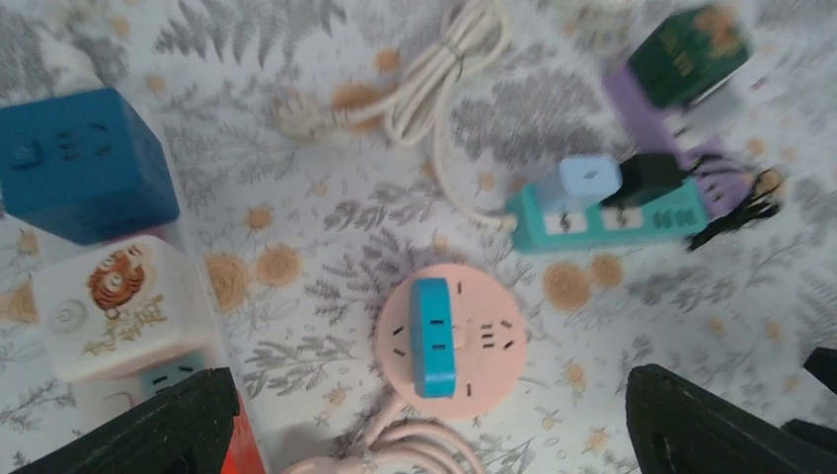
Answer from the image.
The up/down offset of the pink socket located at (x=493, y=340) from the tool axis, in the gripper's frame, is 4.4 inches down.
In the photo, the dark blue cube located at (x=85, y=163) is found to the left of the gripper.
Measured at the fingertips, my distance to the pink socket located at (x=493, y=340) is 7.8 inches.
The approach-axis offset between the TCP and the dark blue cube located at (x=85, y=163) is 5.2 inches.
